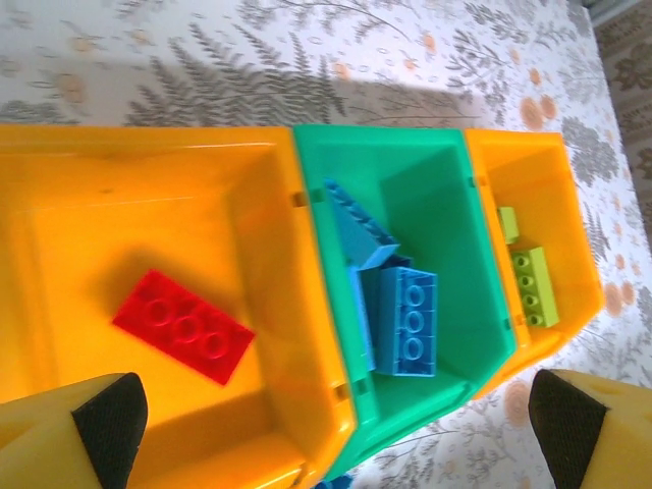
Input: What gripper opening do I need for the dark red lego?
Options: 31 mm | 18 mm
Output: 31 mm
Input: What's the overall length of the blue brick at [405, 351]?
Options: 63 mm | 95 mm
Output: 63 mm
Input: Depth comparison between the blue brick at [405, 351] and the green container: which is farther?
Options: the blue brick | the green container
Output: the green container
